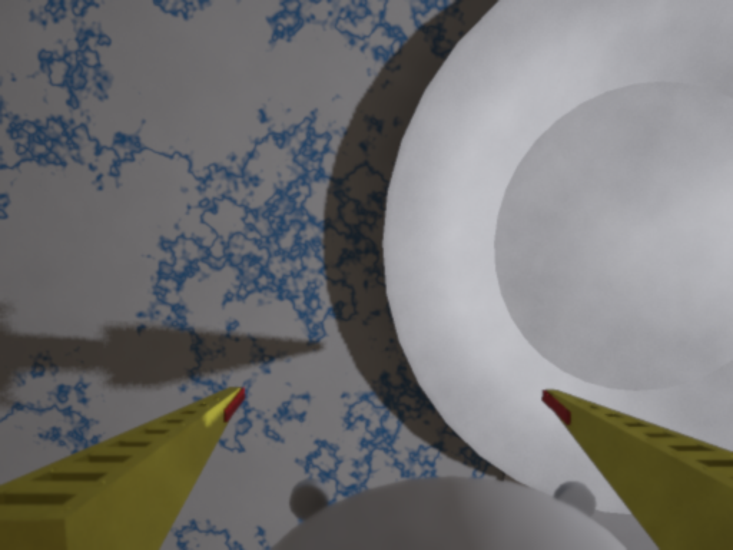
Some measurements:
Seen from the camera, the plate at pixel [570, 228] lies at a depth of 19.6 centimetres.
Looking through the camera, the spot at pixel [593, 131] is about 19.1 centimetres away.
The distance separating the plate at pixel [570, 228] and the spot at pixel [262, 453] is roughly 20.5 centimetres.
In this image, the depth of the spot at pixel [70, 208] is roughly 20.5 centimetres.
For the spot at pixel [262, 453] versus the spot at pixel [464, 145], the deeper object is the spot at pixel [262, 453].
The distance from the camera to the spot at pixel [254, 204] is 20.4 centimetres.
